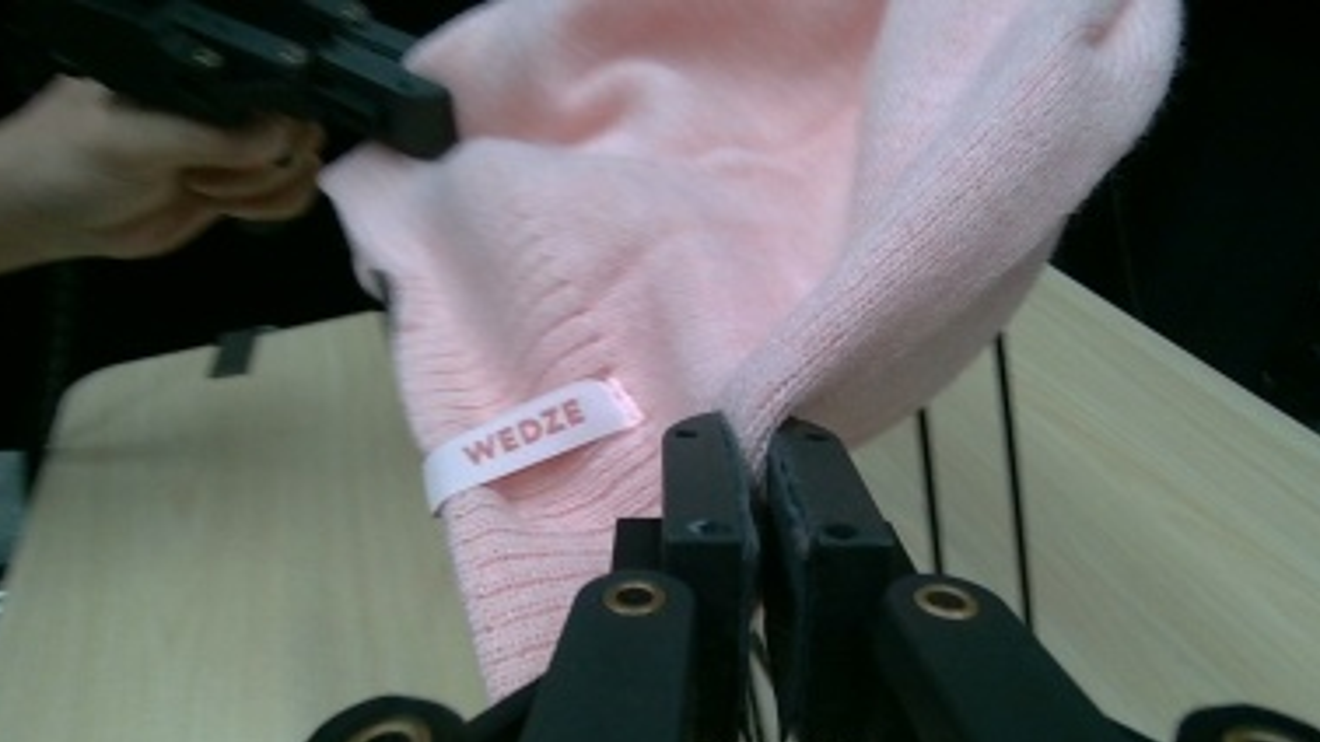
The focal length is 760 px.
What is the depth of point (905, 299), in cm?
9.9
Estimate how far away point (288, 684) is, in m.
0.288
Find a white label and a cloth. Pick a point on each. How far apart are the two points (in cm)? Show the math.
White label: at (582, 411), depth ≈ 15.1 cm
Cloth: at (733, 218), depth ≈ 17.0 cm
Gap across the image ≈ 5.4 cm
Depth gap = 17.0 - 15.1 = 1.9 cm
Straight-line distance = √(gap across the image² + depth gap²) = √(5.4² + 1.9²) = 5.7 cm
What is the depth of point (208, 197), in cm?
27.6
